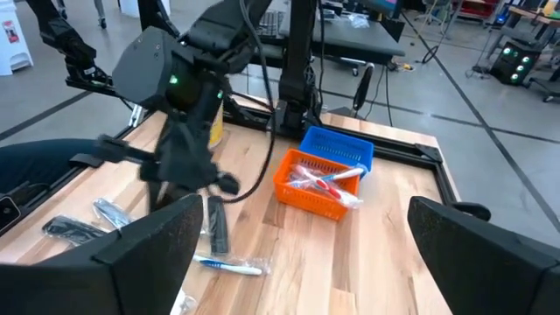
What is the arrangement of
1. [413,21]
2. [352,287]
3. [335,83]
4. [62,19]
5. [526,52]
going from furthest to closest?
[413,21], [526,52], [335,83], [62,19], [352,287]

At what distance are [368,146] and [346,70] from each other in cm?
309.9

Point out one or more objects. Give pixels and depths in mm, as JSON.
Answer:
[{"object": "orange basket", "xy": [297, 194], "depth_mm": 518}]

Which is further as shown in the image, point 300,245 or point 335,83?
point 335,83

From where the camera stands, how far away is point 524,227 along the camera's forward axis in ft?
5.990

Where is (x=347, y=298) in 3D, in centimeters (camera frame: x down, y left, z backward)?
(20.7, -10.0, -41.8)

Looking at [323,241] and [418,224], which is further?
[323,241]

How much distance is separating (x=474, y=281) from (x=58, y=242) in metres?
0.529

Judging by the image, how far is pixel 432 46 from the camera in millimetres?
4908

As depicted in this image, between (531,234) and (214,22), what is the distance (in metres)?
2.297

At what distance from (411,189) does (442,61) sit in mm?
4805

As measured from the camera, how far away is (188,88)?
1.021 feet

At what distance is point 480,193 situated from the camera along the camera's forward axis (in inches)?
80.12

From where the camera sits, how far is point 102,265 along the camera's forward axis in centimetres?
5.7

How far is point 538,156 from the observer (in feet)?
8.443

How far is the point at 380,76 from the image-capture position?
3.461 metres

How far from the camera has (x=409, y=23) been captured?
538.4 cm

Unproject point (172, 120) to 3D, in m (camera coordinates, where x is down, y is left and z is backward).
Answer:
(-0.044, 0.123, -0.327)
